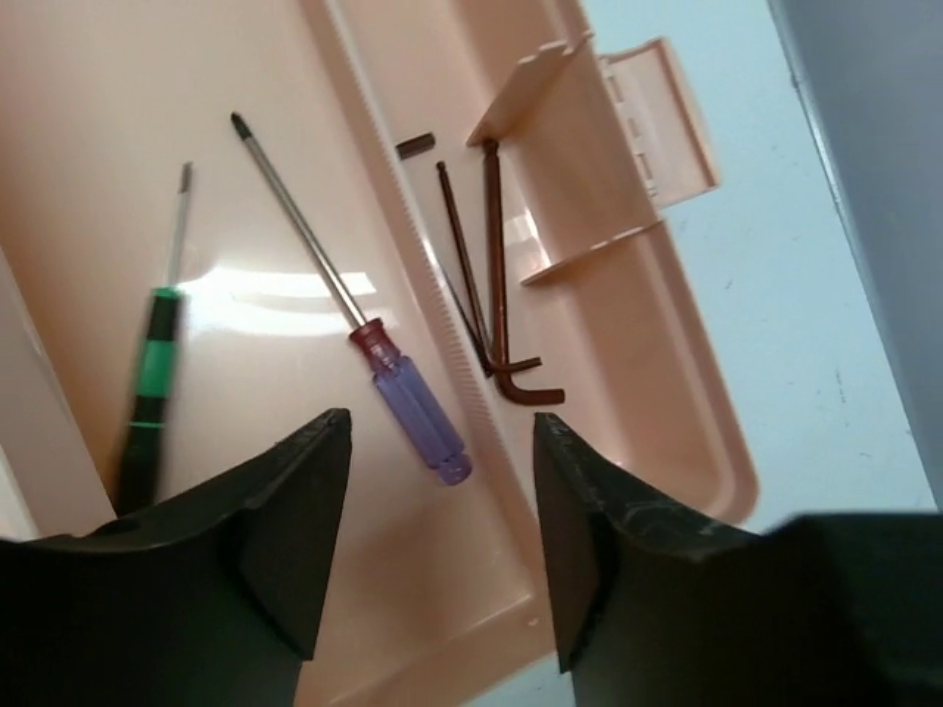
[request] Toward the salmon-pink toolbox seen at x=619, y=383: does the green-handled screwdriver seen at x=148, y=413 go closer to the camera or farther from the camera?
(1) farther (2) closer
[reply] 1
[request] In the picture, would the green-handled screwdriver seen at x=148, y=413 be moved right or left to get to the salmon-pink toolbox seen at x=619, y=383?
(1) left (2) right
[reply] 2
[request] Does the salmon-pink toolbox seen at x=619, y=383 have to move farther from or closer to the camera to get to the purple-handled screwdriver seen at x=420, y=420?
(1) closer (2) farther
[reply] 1
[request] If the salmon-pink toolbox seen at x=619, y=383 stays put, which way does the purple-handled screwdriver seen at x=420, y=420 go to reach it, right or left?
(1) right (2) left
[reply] 1
